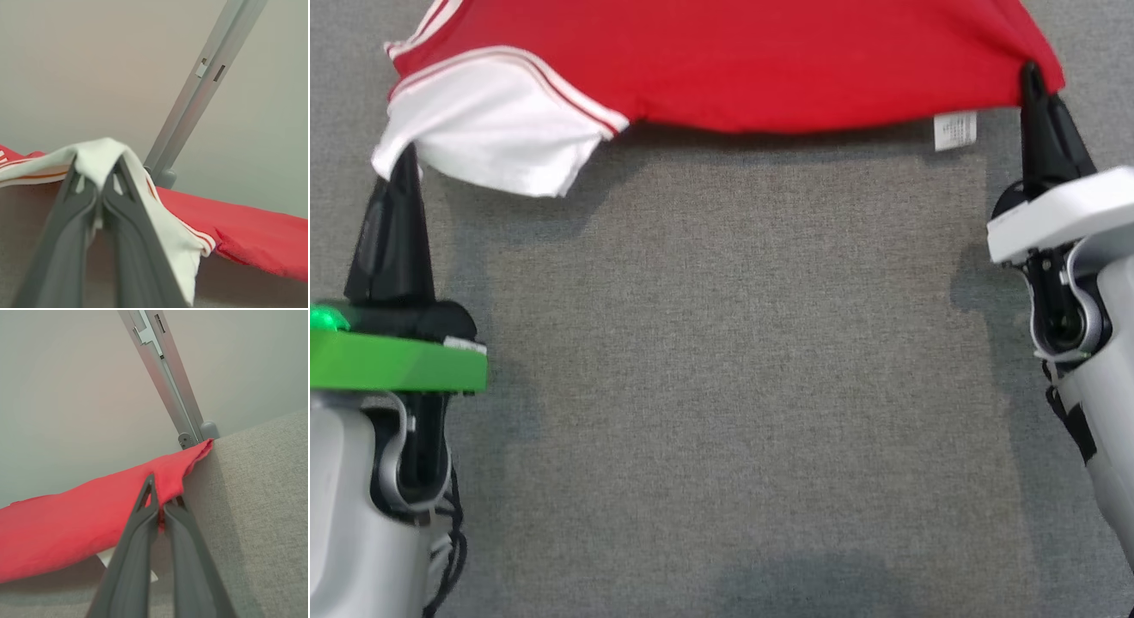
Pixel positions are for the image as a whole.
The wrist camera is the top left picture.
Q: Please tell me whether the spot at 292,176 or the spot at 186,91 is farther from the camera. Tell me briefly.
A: The farther one is the spot at 292,176.
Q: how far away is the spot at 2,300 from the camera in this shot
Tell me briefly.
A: 180 millimeters or so.
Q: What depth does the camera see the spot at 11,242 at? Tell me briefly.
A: The spot at 11,242 sits about 218 millimeters away.
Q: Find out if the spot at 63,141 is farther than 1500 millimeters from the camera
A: No.
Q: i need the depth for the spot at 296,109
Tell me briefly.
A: About 754 millimeters.
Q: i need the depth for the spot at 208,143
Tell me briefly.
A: About 740 millimeters from the camera.
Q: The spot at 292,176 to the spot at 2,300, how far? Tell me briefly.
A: About 808 millimeters apart.
